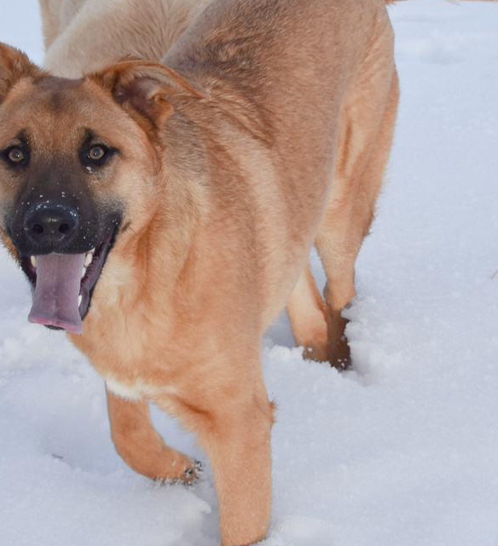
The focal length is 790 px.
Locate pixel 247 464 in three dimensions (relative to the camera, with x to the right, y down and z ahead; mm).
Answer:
(-4, 563, 2346)

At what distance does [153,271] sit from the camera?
217 centimetres

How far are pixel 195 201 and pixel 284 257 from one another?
56 centimetres

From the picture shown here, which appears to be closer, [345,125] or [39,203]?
[39,203]

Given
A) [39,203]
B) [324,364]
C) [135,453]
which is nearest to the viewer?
[39,203]

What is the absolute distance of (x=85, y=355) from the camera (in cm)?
236

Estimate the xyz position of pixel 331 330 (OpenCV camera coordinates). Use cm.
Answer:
(36, 25, 350)

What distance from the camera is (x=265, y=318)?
104 inches

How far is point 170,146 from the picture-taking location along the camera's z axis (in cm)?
229

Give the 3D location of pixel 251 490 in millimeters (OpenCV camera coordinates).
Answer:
(8, 640, 2358)

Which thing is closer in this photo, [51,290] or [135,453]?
[51,290]

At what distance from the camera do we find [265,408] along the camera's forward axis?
247cm

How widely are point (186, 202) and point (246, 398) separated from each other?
23.6 inches

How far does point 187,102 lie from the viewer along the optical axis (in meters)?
2.59

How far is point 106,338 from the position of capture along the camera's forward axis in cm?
226

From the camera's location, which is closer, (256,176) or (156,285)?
(156,285)

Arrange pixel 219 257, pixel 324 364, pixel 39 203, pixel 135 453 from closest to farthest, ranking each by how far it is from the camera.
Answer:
pixel 39 203 < pixel 219 257 < pixel 135 453 < pixel 324 364

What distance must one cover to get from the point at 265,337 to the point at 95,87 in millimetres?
1725

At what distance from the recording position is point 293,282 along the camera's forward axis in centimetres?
286

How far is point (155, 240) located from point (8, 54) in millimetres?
705

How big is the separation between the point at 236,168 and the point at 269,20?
71 centimetres

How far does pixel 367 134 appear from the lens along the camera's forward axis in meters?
3.31

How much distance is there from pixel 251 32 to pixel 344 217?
912 mm
